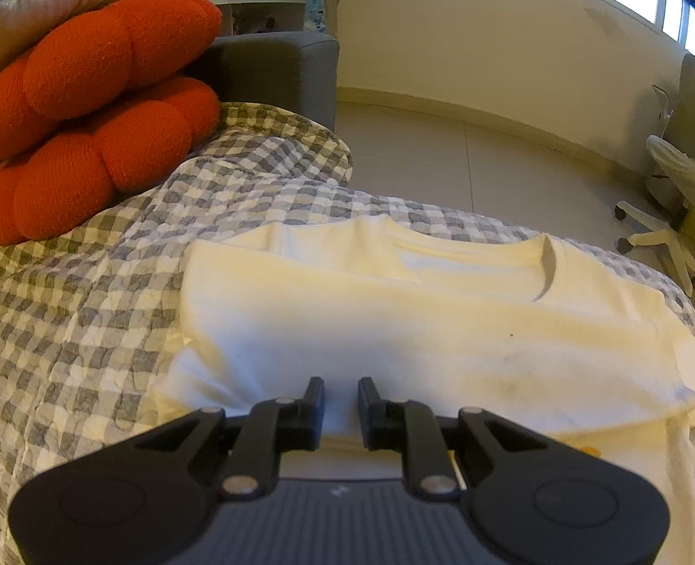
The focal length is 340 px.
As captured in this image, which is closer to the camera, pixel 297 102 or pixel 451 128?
pixel 297 102

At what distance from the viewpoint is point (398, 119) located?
168.2 centimetres

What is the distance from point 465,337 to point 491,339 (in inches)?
0.70

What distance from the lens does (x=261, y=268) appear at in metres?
0.210

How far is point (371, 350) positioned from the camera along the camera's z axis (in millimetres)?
184

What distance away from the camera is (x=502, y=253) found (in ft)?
0.827

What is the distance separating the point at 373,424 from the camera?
4.15 inches

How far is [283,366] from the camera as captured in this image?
6.72 inches

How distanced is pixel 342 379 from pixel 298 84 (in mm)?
439

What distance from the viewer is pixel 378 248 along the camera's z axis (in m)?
0.236

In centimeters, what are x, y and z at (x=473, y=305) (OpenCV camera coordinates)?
(8.4, 1.4, 21.3)

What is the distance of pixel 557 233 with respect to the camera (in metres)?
1.052

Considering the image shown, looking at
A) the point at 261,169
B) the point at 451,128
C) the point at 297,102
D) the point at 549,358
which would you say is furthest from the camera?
the point at 451,128

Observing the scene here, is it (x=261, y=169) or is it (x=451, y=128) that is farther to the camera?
(x=451, y=128)

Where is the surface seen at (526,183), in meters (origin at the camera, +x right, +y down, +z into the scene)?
(0.786, -0.445, 1.299)

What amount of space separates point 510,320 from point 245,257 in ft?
0.587

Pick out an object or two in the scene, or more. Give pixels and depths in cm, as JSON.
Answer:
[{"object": "white T-shirt", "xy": [389, 331], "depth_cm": 19.4}, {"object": "grey-checked bed cover", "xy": [85, 331], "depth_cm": 18.4}, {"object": "orange cushion", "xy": [98, 109], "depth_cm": 27.6}]

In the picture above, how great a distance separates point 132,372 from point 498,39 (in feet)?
6.896
